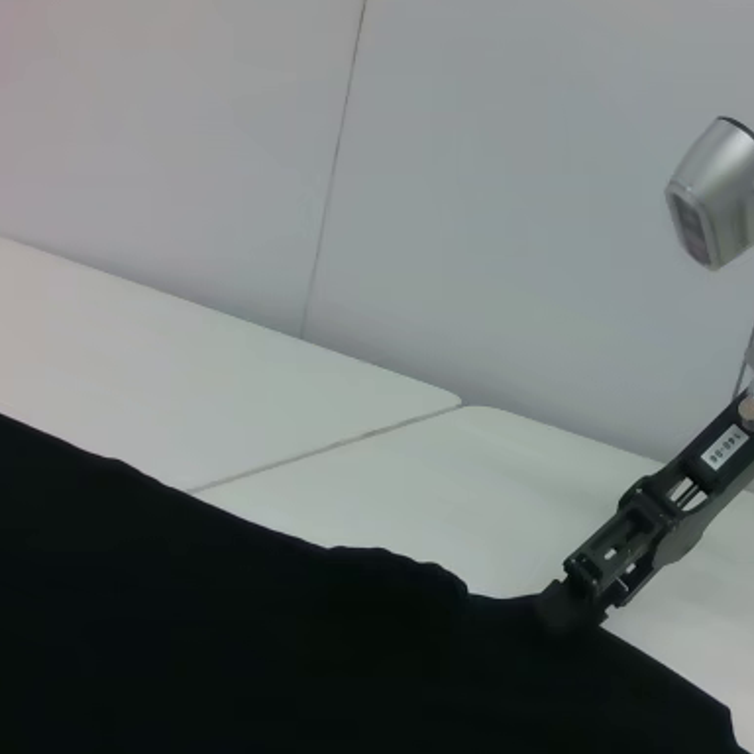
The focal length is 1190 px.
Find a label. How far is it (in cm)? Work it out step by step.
Pixel: (733, 438)
Edges: (708, 464), (743, 430)
Size in pixels = sqrt((743 - 708)**2 + (464 - 430)**2) = 49 px
Actual size ~ 2.1 cm
Depth = focal length * actual size / size in pixels = 1190 * 2.1 / 49 = 51.0 cm
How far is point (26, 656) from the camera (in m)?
0.438
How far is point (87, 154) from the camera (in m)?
1.053
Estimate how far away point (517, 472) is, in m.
0.782
